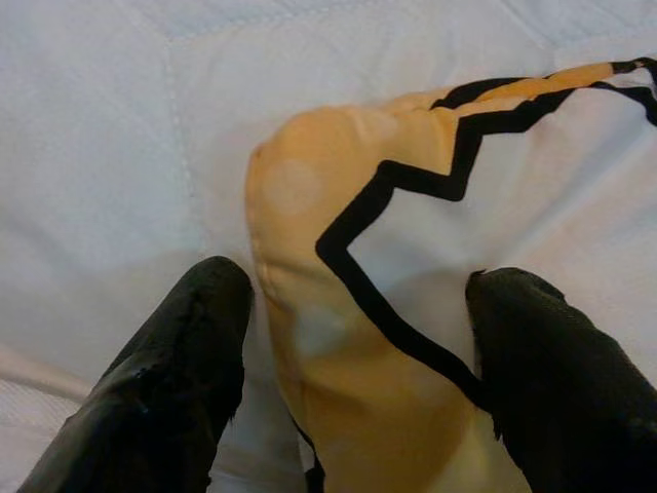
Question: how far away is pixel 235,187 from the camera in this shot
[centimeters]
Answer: 10.1 centimeters

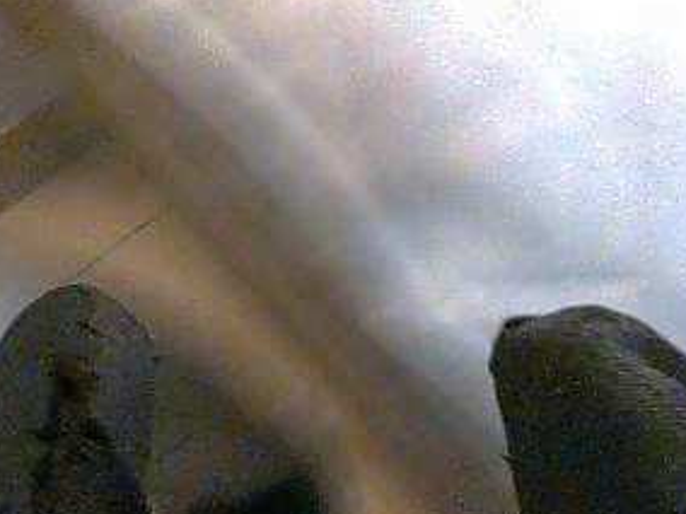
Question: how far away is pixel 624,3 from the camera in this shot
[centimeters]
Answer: 23.1 centimeters

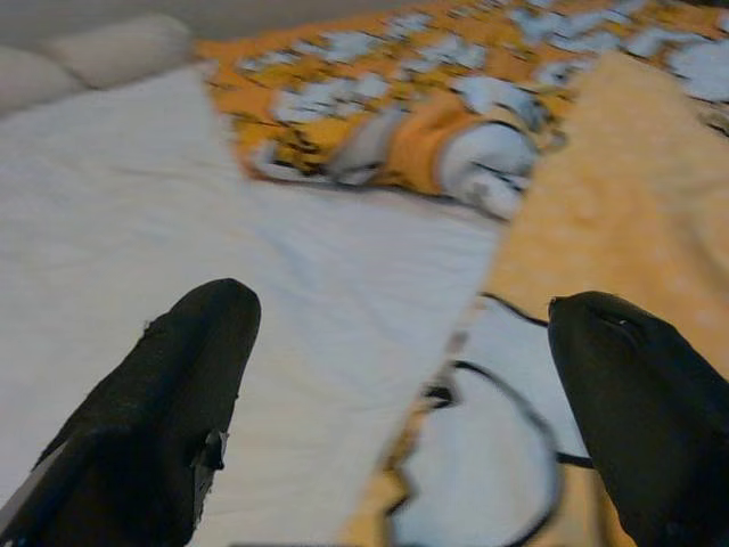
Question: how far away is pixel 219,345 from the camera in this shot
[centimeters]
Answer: 7.9 centimeters

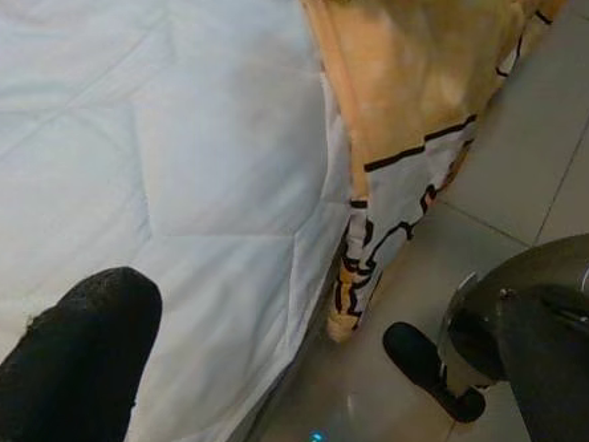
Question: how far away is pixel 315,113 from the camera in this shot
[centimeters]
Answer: 33.6 centimeters

